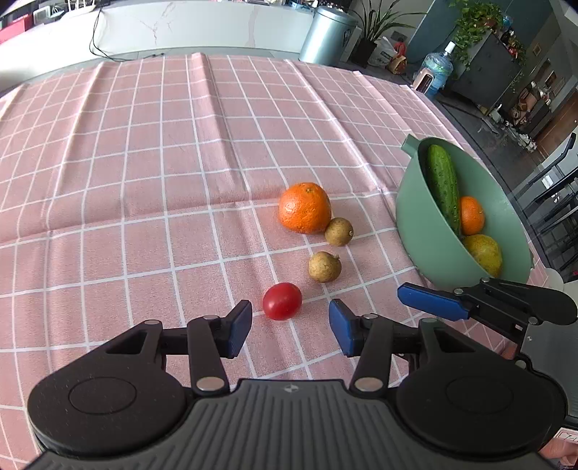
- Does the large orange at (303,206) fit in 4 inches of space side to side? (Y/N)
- Y
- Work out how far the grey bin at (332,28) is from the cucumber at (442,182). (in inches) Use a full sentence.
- Measured point to point, the grey bin at (332,28) and the cucumber at (442,182) are 56.5 inches apart.
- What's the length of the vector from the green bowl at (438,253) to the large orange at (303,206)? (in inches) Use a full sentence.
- The estimated distance from the large orange at (303,206) to the green bowl at (438,253) is 4.8 inches.
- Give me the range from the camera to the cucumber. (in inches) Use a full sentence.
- The distance between the lens and the cucumber is 9.9 inches.
